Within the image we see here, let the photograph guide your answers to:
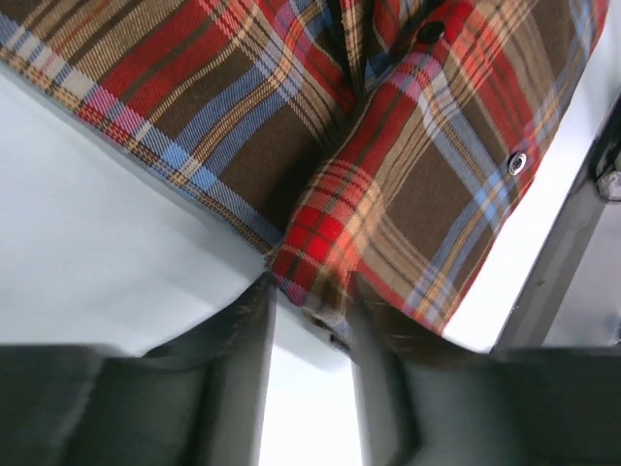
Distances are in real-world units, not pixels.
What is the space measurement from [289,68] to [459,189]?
4.16 inches

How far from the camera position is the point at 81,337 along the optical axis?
138 mm

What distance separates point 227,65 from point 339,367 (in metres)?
0.180

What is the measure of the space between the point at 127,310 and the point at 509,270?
0.347 m

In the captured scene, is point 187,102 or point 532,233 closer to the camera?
point 187,102

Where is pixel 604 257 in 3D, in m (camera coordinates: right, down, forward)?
(0.431, 0.043, 0.564)

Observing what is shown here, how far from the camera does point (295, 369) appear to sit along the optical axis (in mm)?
211

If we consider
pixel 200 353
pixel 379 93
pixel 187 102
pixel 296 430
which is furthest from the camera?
pixel 296 430

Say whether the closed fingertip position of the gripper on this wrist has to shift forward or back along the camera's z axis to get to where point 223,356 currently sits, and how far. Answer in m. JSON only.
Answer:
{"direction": "back", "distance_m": 0.078}

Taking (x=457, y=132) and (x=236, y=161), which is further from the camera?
(x=457, y=132)

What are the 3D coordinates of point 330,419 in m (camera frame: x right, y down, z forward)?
(0.010, 0.121, 0.240)

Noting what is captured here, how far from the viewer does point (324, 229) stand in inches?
5.48

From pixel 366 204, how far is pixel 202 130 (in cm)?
6.7

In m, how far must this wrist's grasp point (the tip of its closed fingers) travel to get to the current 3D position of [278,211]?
0.036

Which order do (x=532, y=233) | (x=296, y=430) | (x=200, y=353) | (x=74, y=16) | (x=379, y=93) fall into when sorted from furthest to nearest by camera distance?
(x=532, y=233)
(x=296, y=430)
(x=379, y=93)
(x=74, y=16)
(x=200, y=353)

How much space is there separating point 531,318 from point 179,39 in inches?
17.64

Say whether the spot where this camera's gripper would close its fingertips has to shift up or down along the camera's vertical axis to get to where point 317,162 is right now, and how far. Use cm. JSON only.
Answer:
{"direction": "up", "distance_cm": 4.9}

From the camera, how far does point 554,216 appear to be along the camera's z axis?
420 mm

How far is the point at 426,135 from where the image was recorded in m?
0.172

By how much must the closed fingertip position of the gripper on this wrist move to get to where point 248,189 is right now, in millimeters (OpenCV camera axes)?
(-26, -34, 8)

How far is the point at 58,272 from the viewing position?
13.0 centimetres

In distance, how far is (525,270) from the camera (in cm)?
39.6

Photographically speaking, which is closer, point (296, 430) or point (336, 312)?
point (336, 312)

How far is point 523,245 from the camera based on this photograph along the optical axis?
380mm

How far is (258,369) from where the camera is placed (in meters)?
0.110

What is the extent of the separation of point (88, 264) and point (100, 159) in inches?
1.48

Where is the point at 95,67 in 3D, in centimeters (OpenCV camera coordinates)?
(-6.9, -5.1, 11.9)
